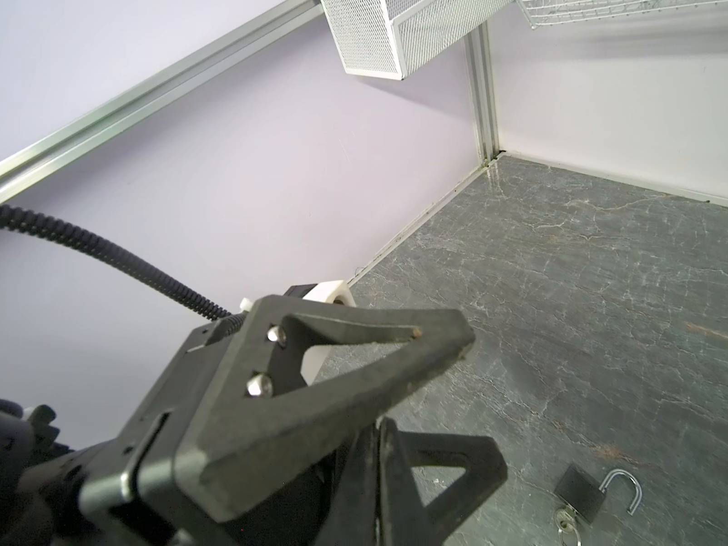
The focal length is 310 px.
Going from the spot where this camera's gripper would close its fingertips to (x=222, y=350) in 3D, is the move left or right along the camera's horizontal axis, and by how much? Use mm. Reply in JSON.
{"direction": "left", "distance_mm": 48}

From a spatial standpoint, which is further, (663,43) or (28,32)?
(663,43)

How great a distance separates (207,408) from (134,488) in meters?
0.02

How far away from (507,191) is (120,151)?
2.016 ft

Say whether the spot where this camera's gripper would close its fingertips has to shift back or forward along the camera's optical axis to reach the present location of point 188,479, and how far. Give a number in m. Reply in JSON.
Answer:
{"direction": "back", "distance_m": 0.031}

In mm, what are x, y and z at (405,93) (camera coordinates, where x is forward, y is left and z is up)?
(552, -77, 310)

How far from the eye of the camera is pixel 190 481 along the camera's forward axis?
65 millimetres

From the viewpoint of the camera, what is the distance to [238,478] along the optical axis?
68mm

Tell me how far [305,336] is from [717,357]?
0.43 meters

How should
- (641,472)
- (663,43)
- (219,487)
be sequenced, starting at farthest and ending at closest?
(663,43) → (641,472) → (219,487)

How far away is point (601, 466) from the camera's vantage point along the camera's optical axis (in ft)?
0.96

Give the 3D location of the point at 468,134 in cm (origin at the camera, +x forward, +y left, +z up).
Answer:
(66.6, -23.5, 29.0)

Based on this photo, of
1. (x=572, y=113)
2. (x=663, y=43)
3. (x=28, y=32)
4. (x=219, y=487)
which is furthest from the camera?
(x=572, y=113)

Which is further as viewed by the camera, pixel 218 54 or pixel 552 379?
pixel 218 54

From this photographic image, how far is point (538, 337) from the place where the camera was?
0.39m

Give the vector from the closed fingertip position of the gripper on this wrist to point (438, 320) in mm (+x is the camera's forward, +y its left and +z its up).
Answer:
(5, -22, 33)

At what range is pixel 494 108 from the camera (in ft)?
2.10

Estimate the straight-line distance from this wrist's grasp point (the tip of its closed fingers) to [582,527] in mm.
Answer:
313

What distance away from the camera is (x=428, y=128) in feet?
1.99

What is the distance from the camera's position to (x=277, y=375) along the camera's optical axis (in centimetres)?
9.4

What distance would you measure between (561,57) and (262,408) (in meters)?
0.65

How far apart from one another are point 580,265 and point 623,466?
0.24 metres

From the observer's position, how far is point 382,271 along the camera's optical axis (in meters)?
0.58

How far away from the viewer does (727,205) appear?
0.39 m

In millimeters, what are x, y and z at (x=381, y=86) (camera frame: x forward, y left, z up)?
(524, -33, 305)

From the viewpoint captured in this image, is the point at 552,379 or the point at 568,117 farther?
the point at 568,117

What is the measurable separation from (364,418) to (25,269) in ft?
1.72
